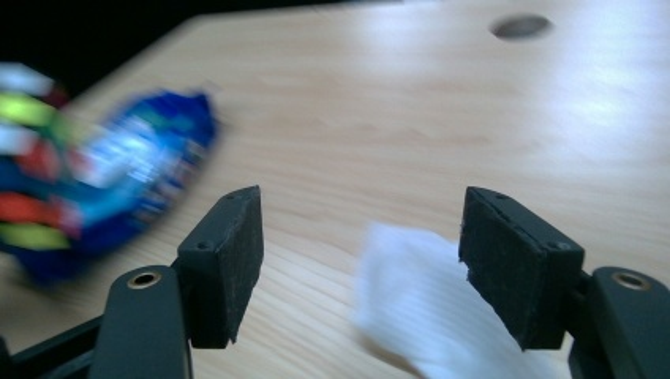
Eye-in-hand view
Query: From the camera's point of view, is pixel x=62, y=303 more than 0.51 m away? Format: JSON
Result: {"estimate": false}
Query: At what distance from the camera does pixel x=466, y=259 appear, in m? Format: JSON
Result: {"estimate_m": 0.097}
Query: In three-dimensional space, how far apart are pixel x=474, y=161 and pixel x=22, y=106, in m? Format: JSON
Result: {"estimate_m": 0.274}
